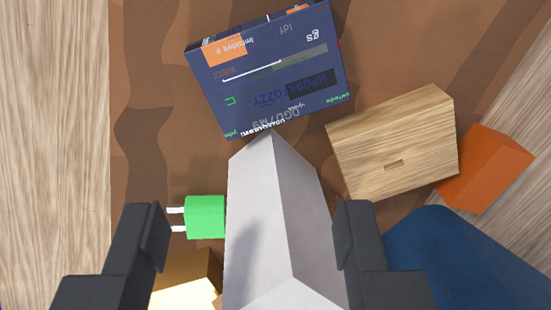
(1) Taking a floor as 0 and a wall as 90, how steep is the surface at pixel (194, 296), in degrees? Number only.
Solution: 0
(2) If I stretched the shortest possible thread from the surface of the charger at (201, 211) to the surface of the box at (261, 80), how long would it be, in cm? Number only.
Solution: 6
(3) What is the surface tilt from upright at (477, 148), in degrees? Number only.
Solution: 0
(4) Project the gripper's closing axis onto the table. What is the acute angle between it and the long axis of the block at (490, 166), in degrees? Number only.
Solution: 67
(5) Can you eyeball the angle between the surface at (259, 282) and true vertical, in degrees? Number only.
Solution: 0
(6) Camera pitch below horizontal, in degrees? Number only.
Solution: 55
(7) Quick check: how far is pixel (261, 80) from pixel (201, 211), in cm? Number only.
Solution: 12
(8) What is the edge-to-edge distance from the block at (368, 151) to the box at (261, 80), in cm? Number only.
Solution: 2
